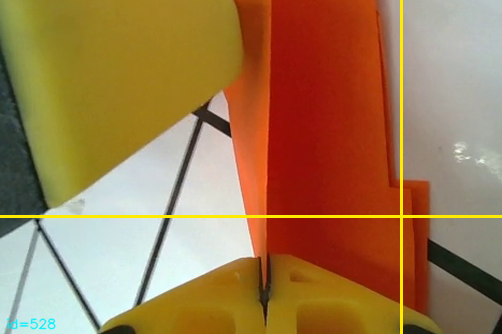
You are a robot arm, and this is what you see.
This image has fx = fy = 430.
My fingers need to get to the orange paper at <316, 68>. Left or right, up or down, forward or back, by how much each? Right: 1.3 centimeters, up: 3.7 centimeters, forward: 3.6 centimeters.
